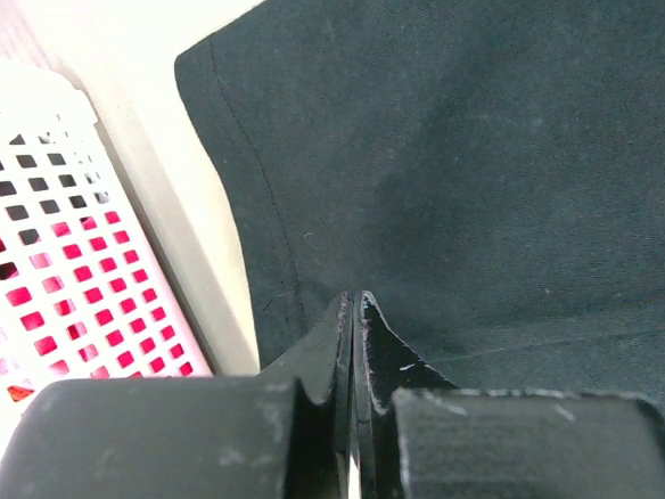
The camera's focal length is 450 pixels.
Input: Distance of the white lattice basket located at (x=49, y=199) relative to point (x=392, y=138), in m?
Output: approximately 0.150 meters
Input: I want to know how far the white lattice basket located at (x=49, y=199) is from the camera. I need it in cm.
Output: approximately 19.4 centimeters
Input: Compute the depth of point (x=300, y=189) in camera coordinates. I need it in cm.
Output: approximately 17.3 centimeters
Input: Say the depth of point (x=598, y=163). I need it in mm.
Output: approximately 116 millimeters
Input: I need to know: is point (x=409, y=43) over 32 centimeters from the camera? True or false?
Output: false
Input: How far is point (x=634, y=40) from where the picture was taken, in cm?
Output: approximately 10.3 centimeters
